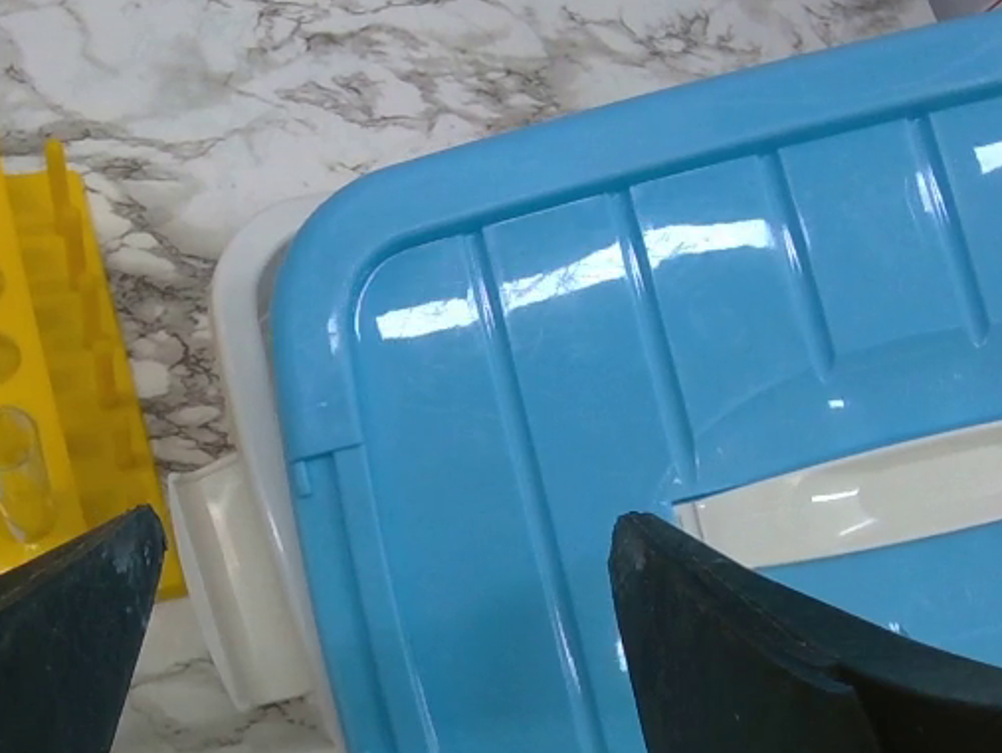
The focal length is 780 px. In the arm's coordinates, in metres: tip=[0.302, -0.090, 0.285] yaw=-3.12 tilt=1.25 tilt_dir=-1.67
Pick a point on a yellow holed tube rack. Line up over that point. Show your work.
Yellow holed tube rack: at (48, 438)
Going straight down, the gripper lands at: (313, 583)
Gap right in the image ≈ -0.084 m
Gap up in the image ≈ 0.068 m
Image right, in the arm's axes = (cos(yaw), sin(yaw)) = (cos(-3.12), sin(-3.12)) = (-1.000, -0.022)
Image up, in the arm's axes = (-sin(yaw), cos(yaw)) = (0.022, -1.000)
Move = gap right × image right + gap up × image up = -0.084 × (-1.000, -0.022) + 0.068 × (0.022, -1.000) = (0.085, -0.066) m
Target = tip + move = (0.302, -0.090) + (0.085, -0.066) = (0.387, -0.156) m
Length of the move = √(0.085² + (-0.066)²) = 0.108 m
Lined up to begin with (within 0.02 m)? 0.108 ≥ 0.02, so no
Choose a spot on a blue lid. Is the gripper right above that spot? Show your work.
Blue lid: at (696, 290)
Going straight down, the gripper lands at: (313, 583)
Gap right in the image ≈ 0.088 m
Gap up in the image ≈ 0.074 m
Image right, in the arm's axes = (cos(yaw), sin(yaw)) = (cos(-3.12), sin(-3.12)) = (-1.000, -0.022)
Image up, in the arm's axes = (-sin(yaw), cos(yaw)) = (0.022, -1.000)
Move = gap right × image right + gap up × image up = 0.088 × (-1.000, -0.022) + 0.074 × (0.022, -1.000) = (-0.086, -0.076) m
Target = tip + move = (0.302, -0.090) + (-0.086, -0.076) = (0.216, -0.166) m
Length of the move = √((-0.086)² + (-0.076)²) = 0.115 m
Lined up (within 0.02 m)? 0.115 ≥ 0.02, so no
